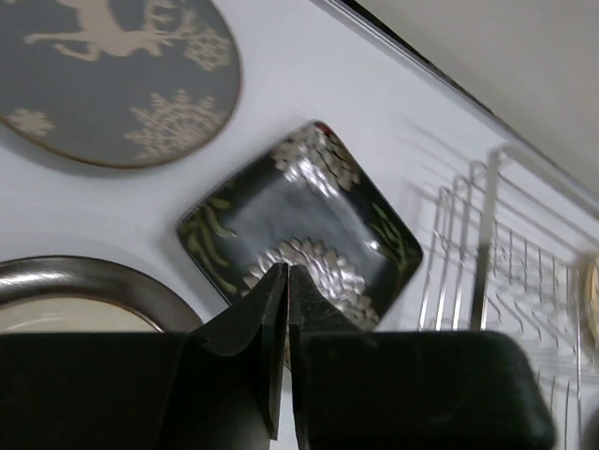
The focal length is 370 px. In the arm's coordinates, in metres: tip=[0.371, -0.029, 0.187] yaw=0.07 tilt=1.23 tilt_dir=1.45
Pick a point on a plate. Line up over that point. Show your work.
Plate: pixel (122, 83)
Where the gripper would land: (196, 306)
Error right in the picture ~ -0.078 m
Error up in the picture ~ 0.180 m
Picture right, in the arm's axes = (cos(yaw), sin(yaw)) = (cos(0.07), sin(0.07)) = (0.998, 0.070)
Picture up, in the arm's axes = (-sin(yaw), cos(yaw)) = (-0.070, 0.998)
Move = error right * picture right + error up * picture up = -0.078 * (0.998, 0.070) + 0.180 * (-0.070, 0.998) = (-0.090, 0.174) m
Goal = tip + move = (0.371, -0.029) + (-0.090, 0.174) = (0.281, 0.145) m
Distance to move = sqrt((-0.090)**2 + 0.174**2) = 0.196 m
Lined up before the move (within 0.02 m)? 0.196 >= 0.02, so no
